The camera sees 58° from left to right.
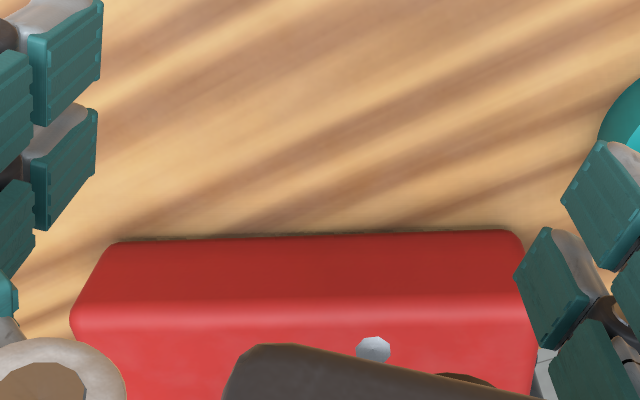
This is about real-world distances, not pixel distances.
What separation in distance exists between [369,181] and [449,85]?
89 mm

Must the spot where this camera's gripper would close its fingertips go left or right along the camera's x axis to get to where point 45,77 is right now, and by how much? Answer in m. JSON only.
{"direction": "left", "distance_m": 0.056}

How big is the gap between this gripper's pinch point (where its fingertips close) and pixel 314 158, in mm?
258

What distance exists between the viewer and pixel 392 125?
1.276 ft

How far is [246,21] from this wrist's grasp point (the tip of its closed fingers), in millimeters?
232

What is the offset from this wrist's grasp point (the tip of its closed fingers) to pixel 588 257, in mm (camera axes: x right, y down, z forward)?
(66, 27, 1)

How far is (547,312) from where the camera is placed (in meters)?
0.145

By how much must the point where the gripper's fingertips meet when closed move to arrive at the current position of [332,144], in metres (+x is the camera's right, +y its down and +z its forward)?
(0.005, -0.027, 0.250)

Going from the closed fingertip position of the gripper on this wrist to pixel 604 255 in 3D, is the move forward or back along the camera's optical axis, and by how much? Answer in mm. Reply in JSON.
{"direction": "back", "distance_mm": 21}

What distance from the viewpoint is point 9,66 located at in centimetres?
9.6

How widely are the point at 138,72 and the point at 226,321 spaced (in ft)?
0.565

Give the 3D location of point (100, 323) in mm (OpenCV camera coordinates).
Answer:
(-146, 82, 386)

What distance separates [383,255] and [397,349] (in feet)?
0.213

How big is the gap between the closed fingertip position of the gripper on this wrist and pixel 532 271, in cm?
6.2

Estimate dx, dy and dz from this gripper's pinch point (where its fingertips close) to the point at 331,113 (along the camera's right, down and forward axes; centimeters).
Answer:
(0.4, -4.6, 23.7)

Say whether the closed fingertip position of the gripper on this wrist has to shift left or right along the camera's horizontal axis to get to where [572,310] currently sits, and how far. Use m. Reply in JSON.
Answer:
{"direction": "right", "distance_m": 0.056}

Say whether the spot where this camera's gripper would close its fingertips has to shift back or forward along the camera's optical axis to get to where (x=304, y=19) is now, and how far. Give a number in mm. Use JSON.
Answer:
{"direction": "forward", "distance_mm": 202}

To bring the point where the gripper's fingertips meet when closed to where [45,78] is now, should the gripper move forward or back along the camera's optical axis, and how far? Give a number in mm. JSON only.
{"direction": "back", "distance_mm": 38}

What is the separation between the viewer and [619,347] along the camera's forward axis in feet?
0.406

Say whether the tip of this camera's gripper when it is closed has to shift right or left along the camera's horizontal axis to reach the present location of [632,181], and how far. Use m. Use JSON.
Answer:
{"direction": "right", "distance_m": 0.065}
